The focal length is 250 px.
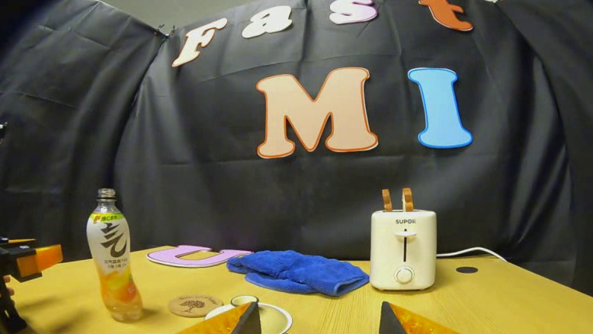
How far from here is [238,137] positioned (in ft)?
2.826

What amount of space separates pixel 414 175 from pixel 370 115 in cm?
25.2

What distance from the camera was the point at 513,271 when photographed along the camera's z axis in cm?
35.0

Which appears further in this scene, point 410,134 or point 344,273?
point 410,134

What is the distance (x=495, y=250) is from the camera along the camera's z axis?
52.0 centimetres

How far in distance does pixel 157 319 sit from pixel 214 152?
0.703 m

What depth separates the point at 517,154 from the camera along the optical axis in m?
0.535

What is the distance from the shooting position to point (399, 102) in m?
0.704

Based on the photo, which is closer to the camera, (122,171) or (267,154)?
(267,154)

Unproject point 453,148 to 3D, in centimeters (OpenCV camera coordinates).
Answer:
(46.7, -8.0, 62.8)

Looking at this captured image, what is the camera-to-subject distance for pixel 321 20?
0.860 metres

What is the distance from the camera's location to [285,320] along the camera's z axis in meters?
0.209

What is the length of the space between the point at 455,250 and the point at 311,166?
0.541 metres

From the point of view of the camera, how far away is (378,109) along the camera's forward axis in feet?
2.374

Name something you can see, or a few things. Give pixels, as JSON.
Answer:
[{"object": "table", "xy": [523, 309]}]

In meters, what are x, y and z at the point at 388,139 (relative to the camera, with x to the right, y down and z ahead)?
(0.275, -0.099, 0.701)

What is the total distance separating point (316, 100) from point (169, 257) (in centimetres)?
77.2

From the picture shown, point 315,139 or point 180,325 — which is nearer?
point 180,325
